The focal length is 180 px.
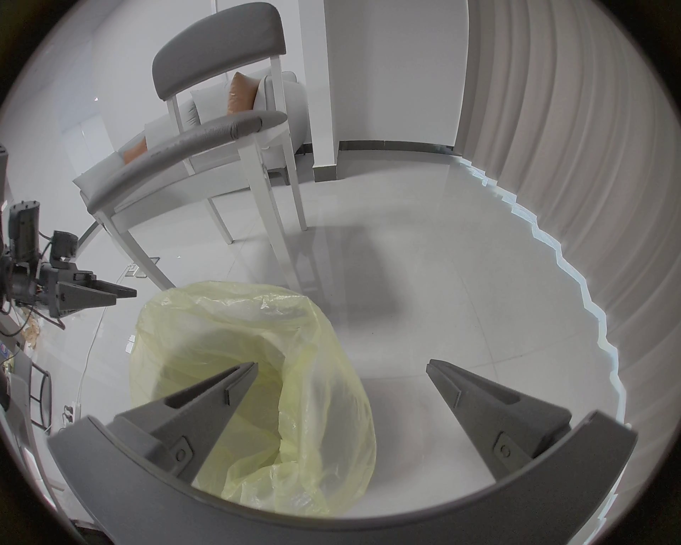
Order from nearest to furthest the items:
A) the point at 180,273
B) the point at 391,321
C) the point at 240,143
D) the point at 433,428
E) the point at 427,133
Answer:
1. the point at 240,143
2. the point at 433,428
3. the point at 391,321
4. the point at 180,273
5. the point at 427,133

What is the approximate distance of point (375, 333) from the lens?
44.3 cm

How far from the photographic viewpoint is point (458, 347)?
39.7cm

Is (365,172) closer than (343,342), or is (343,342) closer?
(343,342)

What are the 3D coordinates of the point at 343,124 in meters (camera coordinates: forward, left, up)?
(1.321, -0.024, 1.278)

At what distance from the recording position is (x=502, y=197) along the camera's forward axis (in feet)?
3.03

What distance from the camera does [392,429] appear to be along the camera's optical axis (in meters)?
0.30

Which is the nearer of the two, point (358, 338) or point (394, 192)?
point (358, 338)

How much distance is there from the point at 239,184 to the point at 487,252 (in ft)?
2.68

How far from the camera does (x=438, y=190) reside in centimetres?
93.5

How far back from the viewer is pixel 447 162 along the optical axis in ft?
4.30

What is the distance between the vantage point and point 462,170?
1205 mm

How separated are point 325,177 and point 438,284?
881mm

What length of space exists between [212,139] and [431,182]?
119.1cm

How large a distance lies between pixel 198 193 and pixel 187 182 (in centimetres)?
2.4

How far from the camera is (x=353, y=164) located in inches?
48.14

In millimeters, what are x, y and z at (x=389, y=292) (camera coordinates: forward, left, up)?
(520, -141, -54)

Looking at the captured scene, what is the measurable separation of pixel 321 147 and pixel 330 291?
85.0 cm

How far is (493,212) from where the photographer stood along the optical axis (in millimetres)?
795

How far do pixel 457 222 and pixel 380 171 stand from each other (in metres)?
0.64

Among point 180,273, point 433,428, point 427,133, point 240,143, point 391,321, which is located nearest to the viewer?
point 240,143

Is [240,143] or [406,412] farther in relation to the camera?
[406,412]

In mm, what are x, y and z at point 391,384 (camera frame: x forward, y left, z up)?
(362, -113, -245)
